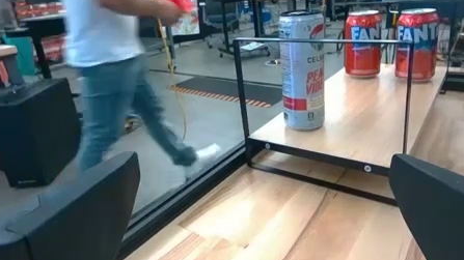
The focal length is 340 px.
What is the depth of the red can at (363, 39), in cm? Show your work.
Actual size ~ 12.0 cm
Endpoints: (363, 11), (363, 77)
Size in pixels = 77 - 11 = 66 px
Depth = focal length * actual size / size in pixels = 340 * 12.0 / 66 = 61.8 cm
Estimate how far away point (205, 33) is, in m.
5.96
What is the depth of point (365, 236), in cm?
32.4
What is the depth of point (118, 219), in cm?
9.0
